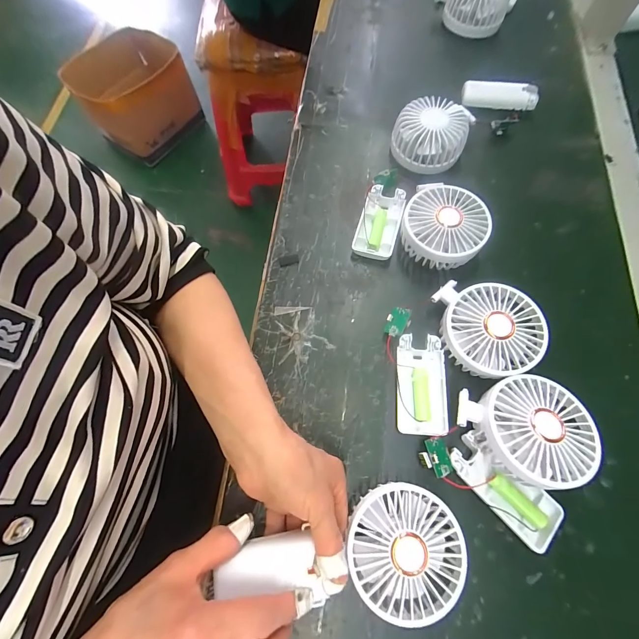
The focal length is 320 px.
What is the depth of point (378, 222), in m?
0.367
